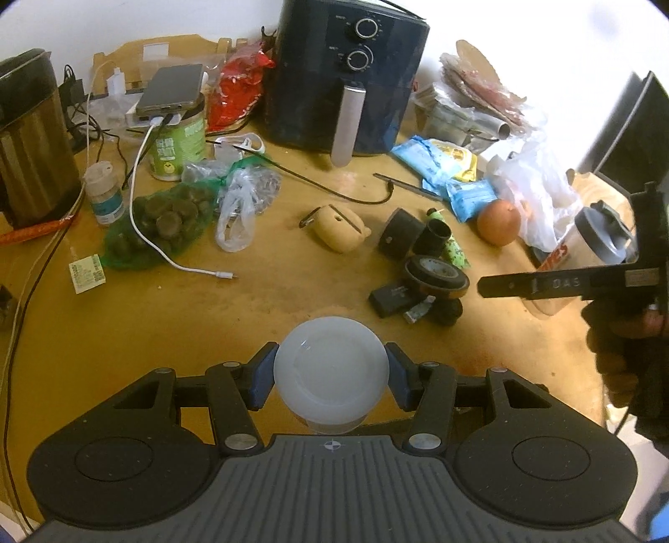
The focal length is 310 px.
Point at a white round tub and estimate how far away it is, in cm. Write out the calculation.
Position in the image: (330, 366)
Edge pixels: (292, 413), (370, 329)
Span in pixels = √((370 − 292)² + (413 − 329)²) = 115 px
Actual span ≈ 4.9 cm
Depth = focal length × actual span ÷ span in pixels = 310 × 4.9 ÷ 115 = 13.2 cm
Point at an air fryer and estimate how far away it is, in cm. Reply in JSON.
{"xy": [347, 75], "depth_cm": 39.9}
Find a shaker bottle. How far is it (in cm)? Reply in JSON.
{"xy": [594, 242], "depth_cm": 27.8}
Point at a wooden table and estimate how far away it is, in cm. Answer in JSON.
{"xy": [234, 318], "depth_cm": 31.1}
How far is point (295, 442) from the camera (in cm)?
6.0
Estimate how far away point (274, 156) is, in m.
0.499
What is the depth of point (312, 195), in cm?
45.4
